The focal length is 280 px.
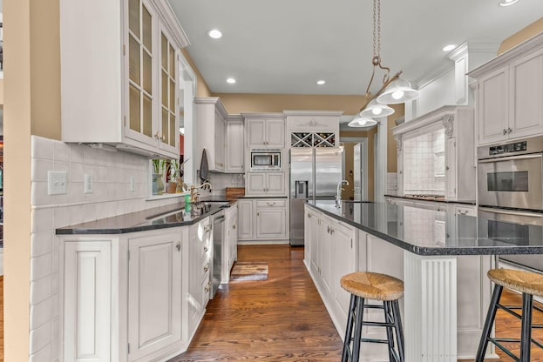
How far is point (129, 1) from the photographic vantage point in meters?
1.77

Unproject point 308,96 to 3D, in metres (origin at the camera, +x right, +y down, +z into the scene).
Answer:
(0.82, -1.85, 6.16)

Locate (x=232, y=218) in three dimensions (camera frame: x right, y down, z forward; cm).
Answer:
(-50, 48, 361)

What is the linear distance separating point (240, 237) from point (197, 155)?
5.89 ft

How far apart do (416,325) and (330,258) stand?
4.51 feet

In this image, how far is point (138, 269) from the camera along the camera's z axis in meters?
1.60

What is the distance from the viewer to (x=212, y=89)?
19.0ft

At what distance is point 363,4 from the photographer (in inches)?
122

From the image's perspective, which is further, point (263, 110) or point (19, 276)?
point (263, 110)

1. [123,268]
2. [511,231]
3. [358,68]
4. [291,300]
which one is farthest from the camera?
[358,68]

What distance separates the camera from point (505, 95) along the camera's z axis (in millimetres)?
2919

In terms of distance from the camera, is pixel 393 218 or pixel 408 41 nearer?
pixel 393 218

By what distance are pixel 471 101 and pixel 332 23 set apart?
7.72ft

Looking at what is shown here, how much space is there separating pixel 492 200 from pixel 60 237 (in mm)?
3910

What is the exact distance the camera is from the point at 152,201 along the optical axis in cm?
269

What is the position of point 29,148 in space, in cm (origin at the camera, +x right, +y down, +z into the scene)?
(-120, -16, 141)

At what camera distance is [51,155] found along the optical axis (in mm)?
1535

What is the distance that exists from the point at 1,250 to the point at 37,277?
13.1 feet

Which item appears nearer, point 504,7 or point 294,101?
point 504,7

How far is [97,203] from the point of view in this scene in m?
1.87

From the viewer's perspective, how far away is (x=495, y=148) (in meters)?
3.07

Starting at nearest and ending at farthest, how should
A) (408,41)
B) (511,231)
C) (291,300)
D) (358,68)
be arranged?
1. (511,231)
2. (291,300)
3. (408,41)
4. (358,68)

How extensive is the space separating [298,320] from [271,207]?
3239 mm
